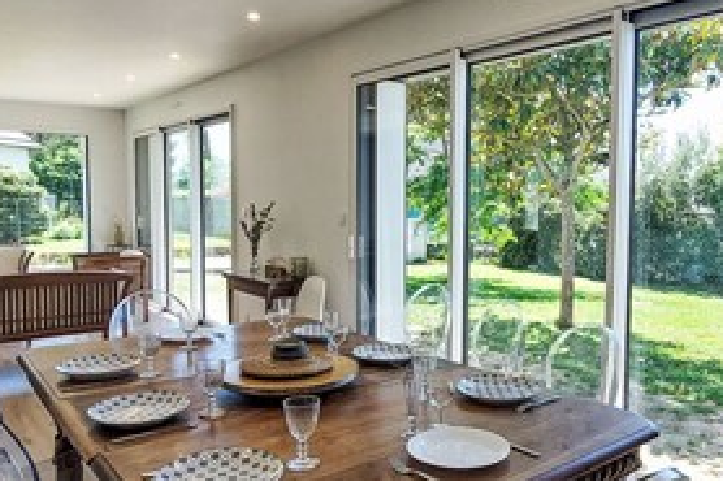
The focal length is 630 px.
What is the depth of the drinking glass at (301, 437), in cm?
145.6
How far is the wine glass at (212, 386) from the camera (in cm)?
191.8
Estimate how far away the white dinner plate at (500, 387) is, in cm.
200.2
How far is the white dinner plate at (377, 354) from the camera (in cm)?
238.6
